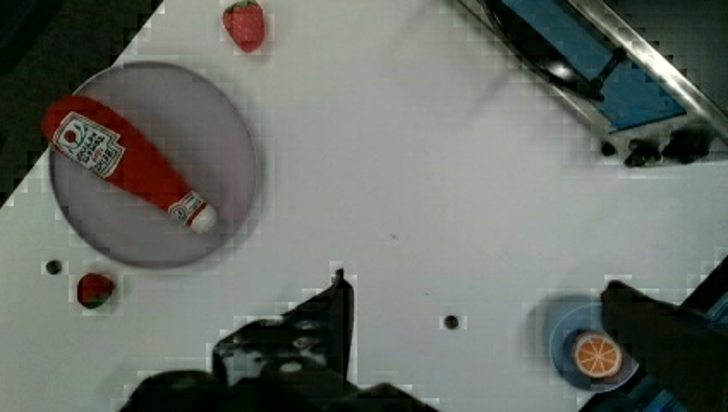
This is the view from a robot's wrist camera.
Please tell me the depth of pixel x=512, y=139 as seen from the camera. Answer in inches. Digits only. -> 24.9
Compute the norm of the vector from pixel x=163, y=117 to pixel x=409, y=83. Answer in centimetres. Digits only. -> 28.6
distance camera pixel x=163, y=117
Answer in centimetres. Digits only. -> 60.7
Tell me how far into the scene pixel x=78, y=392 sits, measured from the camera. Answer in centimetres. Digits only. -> 60.9
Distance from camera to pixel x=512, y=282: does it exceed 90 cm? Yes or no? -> No.
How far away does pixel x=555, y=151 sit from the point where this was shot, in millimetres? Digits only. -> 633
